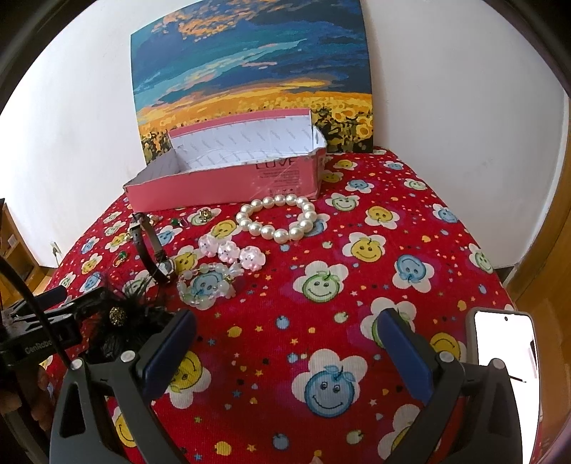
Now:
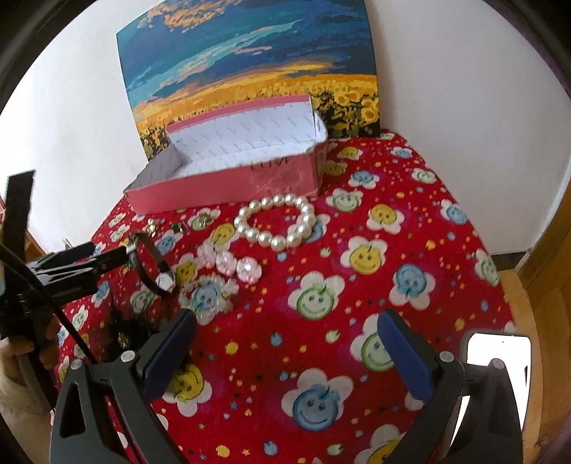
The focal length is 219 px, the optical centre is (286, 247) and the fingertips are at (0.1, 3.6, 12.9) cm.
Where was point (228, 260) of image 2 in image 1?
[231, 249]
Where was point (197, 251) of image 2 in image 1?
[198, 242]
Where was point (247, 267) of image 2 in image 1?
[251, 255]
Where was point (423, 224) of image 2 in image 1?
[418, 222]
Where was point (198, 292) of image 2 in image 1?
[198, 280]
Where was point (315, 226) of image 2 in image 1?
[316, 222]
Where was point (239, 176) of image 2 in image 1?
[241, 176]
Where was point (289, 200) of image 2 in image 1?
[290, 199]
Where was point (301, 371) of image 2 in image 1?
[311, 352]
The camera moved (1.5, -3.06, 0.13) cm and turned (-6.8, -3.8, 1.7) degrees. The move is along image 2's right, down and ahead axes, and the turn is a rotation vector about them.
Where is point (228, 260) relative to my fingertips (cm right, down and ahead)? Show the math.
In image 1: (231, 249)
Lens distortion: small
Without the rotation = (231, 249) rotated by (6.8, 3.8, -1.7) degrees = (246, 224)
Disparity in y = 224 − 260 = -36 px
Pixels from centre = 224 − 247 = -23 px
Depth = (focal length × move down − pixels from centre × move ahead) / disparity = (219 × (-3.06) − (-23) × 0.13) / (-36) = (-670.14 − (-2.99)) / (-36) = -667.15 / (-36) = 18.5 cm
Right of the camera = (x − centre x) × depth / focal length = (228 − 286) × 18.5 / 219 = -4.9 cm
Down from the camera = (y − centre y) × depth / focal length = (260 − 247) × 18.5 / 219 = 1.1 cm
Offset = (right, down, depth) − fingertips = (-4.9, 1.1, 18.5) − (0.1, 3.6, 12.9) = (-5.0, -2.5, 5.6) cm
If I closed now, would that point be between the fingertips? no
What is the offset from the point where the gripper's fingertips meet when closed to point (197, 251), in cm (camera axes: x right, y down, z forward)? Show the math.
In image 1: (198, 242)
Lens distortion: small
Without the rotation = (198, 242) rotated by (6.8, 3.8, -1.7) degrees = (213, 219)
Disparity in y = 219 − 251 = -32 px
Pixels from centre = 219 − 247 = -28 px
Depth = (focal length × move down − pixels from centre × move ahead) / disparity = (219 × (-3.06) − (-28) × 0.13) / (-32) = (-670.14 − (-3.64)) / (-32) = -666.5 / (-32) = 20.8 cm
Right of the camera ≈ -8.9 cm
Down from the camera ≈ 0.4 cm
Offset = (right, down, depth) − fingertips = (-8.9, 0.4, 20.8) − (0.1, 3.6, 12.9) = (-9.0, -3.2, 7.9) cm
If I closed now, would that point be between the fingertips? no
